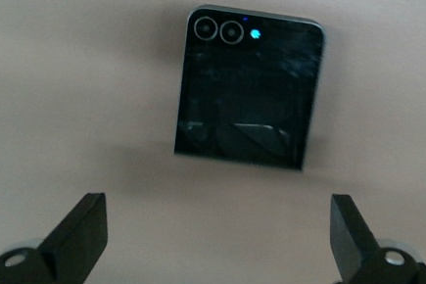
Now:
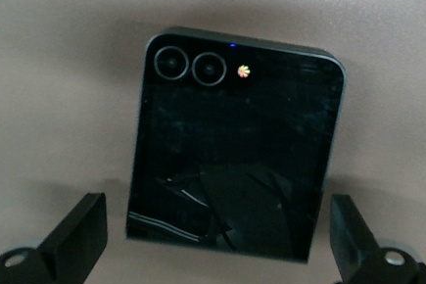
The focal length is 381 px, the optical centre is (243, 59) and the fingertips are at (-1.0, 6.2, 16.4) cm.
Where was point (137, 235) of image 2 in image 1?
[181, 150]
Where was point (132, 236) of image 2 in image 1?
[178, 151]
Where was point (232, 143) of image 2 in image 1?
[247, 84]
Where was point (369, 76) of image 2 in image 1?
[344, 42]
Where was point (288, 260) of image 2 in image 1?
[287, 169]
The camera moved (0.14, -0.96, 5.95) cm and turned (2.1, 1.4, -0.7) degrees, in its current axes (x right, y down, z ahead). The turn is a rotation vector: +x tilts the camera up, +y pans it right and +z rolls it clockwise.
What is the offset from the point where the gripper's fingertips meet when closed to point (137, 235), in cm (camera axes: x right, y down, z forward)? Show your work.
In image 1: (181, 150)
Lens distortion: small
Without the rotation = (181, 150) rotated by (-2.1, -1.4, 0.7) degrees = (170, 164)
Disparity in y = 164 - 235 = -71 px
Pixels from centre = 164 - 59 = 105 px
Depth = (focal length × move down - pixels from centre × move ahead) / disparity = (381 × (-0.96) - 105 × 5.95) / (-71) = (-365.76 - 624.75) / (-71) = -990.51 / (-71) = 14.0 cm
Right of the camera = (x - centre x) × depth / focal length = (137 - 243) × 14.0 / 381 = -3.9 cm
Down from the camera = (y - centre y) × depth / focal length = (235 - 59) × 14.0 / 381 = 6.5 cm
From the fingertips = (right, down, depth) - fingertips = (-3.9, 6.5, 14.0) - (-1.0, 6.2, 16.4) = (-2.9, 0.3, -2.4) cm
Would the fingertips close on that exact spot? maybe
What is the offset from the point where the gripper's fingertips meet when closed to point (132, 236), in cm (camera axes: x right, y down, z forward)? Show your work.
In image 1: (178, 151)
Lens distortion: small
Without the rotation = (178, 151) rotated by (-2.1, -1.4, 0.7) degrees = (166, 166)
Disparity in y = 166 - 236 = -70 px
Pixels from centre = 166 - 59 = 107 px
Depth = (focal length × move down - pixels from centre × move ahead) / disparity = (381 × (-0.96) - 107 × 5.95) / (-70) = (-365.76 - 636.65) / (-70) = -1002.41 / (-70) = 14.3 cm
Right of the camera = (x - centre x) × depth / focal length = (132 - 243) × 14.3 / 381 = -4.2 cm
Down from the camera = (y - centre y) × depth / focal length = (236 - 59) × 14.3 / 381 = 6.6 cm
From the fingertips = (right, down, depth) - fingertips = (-4.2, 6.6, 14.3) - (-1.0, 6.2, 16.4) = (-3.2, 0.4, -2.1) cm
Would the fingertips close on that exact spot? maybe
